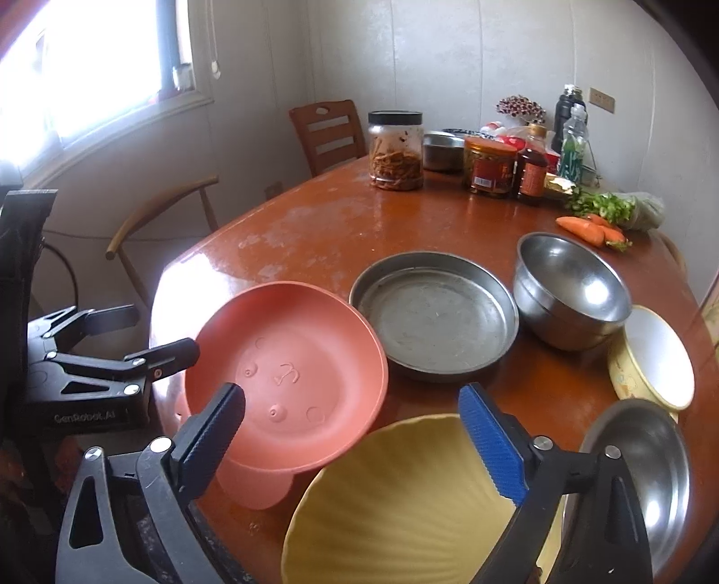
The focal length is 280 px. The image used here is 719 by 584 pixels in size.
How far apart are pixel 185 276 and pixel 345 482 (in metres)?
0.306

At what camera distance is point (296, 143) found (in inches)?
49.42

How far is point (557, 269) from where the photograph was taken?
0.209 m

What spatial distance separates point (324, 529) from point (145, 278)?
1.050 m

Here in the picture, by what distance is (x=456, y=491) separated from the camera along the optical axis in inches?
4.87

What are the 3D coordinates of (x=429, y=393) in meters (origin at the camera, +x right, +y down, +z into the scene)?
(0.052, 0.059, 0.181)

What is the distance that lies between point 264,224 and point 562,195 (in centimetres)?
55.2

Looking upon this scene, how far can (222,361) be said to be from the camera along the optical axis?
196 millimetres

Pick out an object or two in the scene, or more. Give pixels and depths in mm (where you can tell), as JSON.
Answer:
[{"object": "orange plate", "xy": [288, 373], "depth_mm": 191}, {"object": "flat steel pan", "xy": [434, 315], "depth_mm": 232}, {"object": "deep steel bowl", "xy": [571, 288], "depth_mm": 200}, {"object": "yellow-and-white bowl", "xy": [656, 360]}, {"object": "yellow shell-shaped plate", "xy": [391, 503], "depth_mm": 123}, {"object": "wide steel bowl", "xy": [643, 476]}]

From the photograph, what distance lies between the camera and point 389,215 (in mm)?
377

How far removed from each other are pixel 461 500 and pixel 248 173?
131.8 cm

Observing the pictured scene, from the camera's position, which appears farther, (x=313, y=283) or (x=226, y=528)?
(x=313, y=283)

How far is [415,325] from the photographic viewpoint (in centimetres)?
22.5

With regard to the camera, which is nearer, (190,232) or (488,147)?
(488,147)

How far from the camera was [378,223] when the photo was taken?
360 millimetres

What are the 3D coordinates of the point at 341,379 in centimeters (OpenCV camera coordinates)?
(-0.9, 4.8, 18.2)

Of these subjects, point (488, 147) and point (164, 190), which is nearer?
point (488, 147)

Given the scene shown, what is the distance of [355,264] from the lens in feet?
0.964
